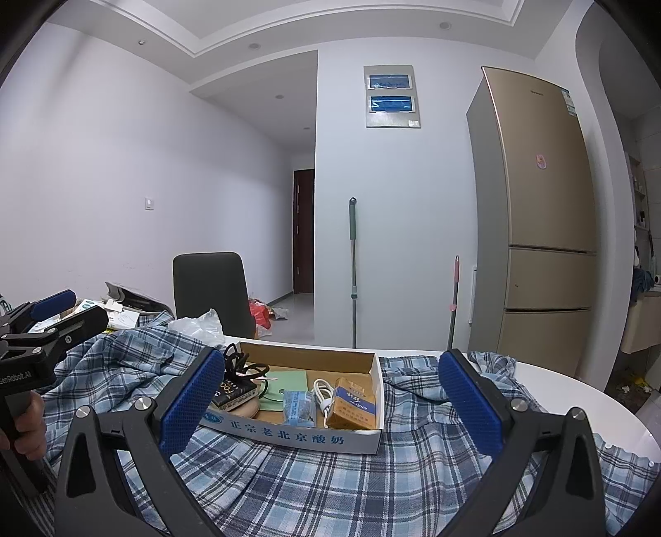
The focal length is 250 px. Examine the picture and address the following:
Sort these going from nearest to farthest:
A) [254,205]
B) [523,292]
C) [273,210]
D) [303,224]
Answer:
[523,292] → [254,205] → [273,210] → [303,224]

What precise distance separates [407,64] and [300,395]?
6.005 ft

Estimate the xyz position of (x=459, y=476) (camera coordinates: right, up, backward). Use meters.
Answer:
(0.127, -0.195, -0.164)

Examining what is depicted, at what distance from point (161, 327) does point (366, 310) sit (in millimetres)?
1173

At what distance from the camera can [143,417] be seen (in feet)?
0.17

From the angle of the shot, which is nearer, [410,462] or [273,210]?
[410,462]

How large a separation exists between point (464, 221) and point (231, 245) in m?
2.29

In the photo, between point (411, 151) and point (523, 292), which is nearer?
point (523, 292)

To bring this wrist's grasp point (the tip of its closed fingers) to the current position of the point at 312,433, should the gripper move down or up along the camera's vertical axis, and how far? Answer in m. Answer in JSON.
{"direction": "down", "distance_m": 0.119}

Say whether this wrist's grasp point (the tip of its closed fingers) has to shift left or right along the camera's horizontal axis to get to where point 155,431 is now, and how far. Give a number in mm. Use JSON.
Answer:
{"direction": "left", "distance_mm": 54}

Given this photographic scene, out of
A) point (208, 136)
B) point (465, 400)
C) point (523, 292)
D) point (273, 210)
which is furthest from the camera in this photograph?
point (273, 210)

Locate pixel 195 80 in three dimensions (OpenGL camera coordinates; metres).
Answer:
(-1.205, 1.768, -1.537)

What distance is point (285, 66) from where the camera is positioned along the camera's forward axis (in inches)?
61.00

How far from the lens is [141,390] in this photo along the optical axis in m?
0.27

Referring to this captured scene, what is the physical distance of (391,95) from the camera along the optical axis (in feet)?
4.02

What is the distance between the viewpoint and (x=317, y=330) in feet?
5.02

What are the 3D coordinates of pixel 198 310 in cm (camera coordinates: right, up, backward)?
(-60.1, -15.7, -105.8)

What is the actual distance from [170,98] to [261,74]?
81.9 cm

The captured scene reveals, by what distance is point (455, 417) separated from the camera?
0.848 ft

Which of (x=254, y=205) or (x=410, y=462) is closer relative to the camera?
(x=410, y=462)

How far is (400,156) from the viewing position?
1.28m

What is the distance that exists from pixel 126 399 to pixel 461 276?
4.812 ft

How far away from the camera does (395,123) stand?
1.26 metres

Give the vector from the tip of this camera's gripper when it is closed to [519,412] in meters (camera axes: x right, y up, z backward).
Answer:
(0.057, -0.005, 0.077)

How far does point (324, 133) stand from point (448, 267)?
1.07 m

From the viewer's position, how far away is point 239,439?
23.1 cm

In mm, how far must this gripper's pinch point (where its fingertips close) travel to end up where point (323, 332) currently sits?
1424
